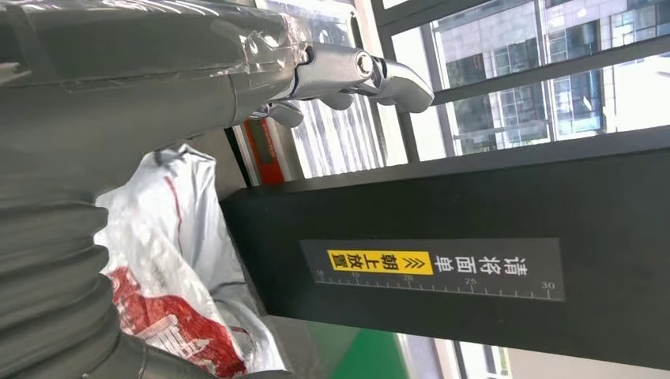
In terms of distance to the camera, between the point at x=272, y=170 and the point at x=217, y=234 the larger belongs to the point at x=272, y=170.
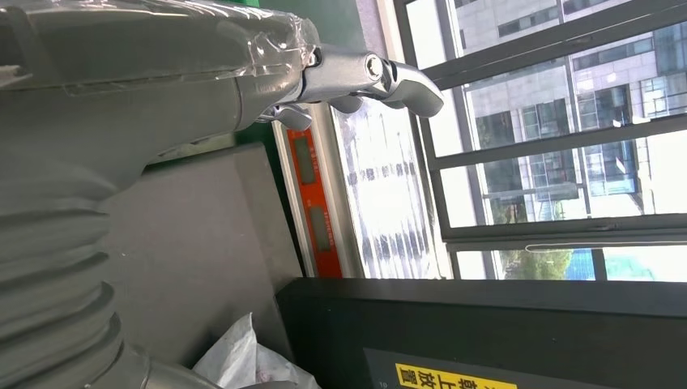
In terms of distance to the camera, between the point at x=114, y=237 and the point at x=329, y=134 the larger belongs to the point at x=329, y=134.
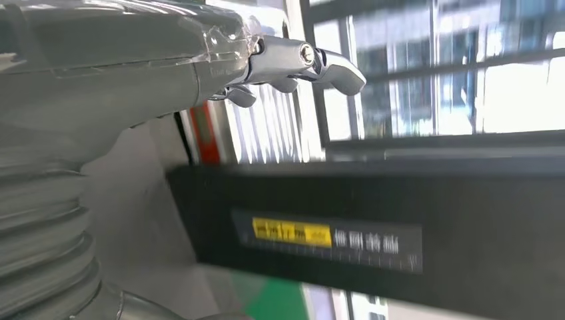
In terms of distance to the camera, between the point at x=219, y=135 and the point at x=517, y=181 the larger belongs to the point at x=219, y=135.
